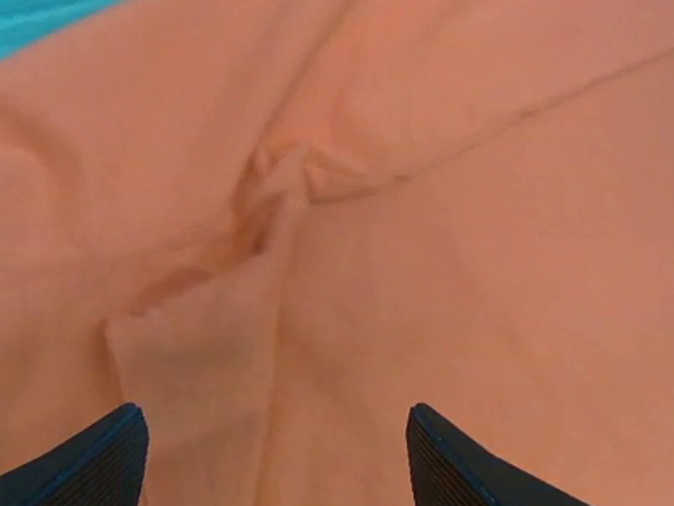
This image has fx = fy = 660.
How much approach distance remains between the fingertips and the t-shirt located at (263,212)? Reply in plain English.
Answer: Counting only the direction the gripper points, the t-shirt located at (263,212) is ahead of the jaw tips by 0.087 m.
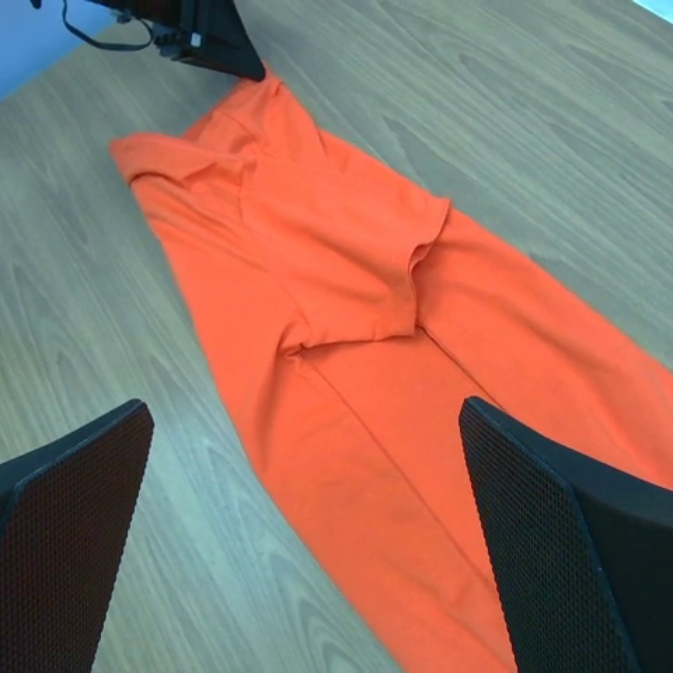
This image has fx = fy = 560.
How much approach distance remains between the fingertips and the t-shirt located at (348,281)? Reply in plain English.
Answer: Counting only the direction the gripper points, the t-shirt located at (348,281) is ahead of the jaw tips by 0.223 m.
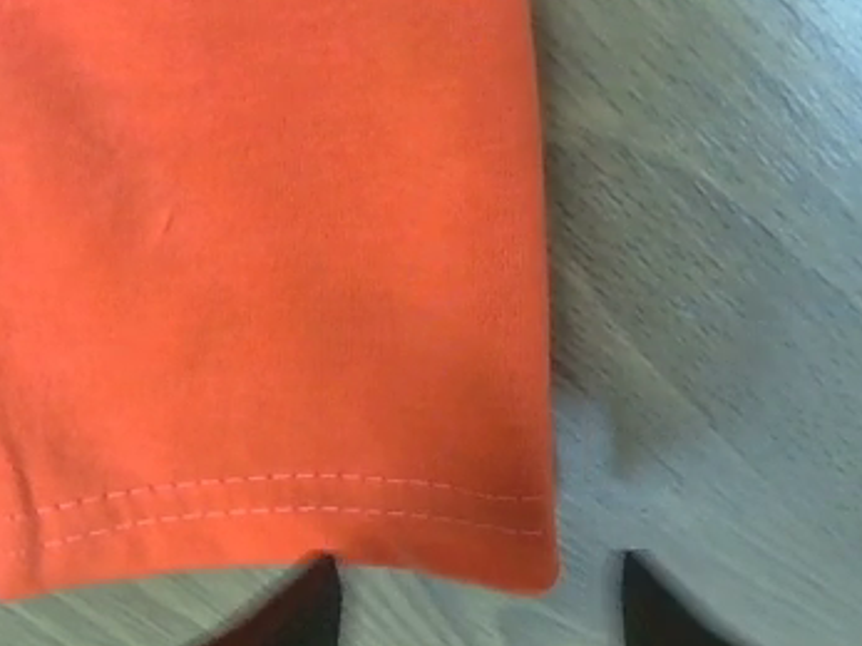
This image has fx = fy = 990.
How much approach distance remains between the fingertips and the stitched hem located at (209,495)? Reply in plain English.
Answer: Counting only the direction the gripper points, the stitched hem located at (209,495) is ahead of the jaw tips by 0.019 m.
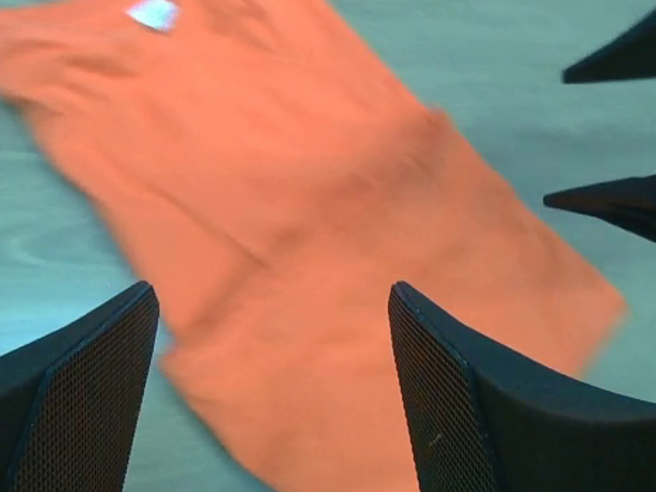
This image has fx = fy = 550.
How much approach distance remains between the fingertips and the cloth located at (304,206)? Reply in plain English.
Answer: Counting only the direction the gripper points, the cloth located at (304,206) is ahead of the jaw tips by 0.153 m.
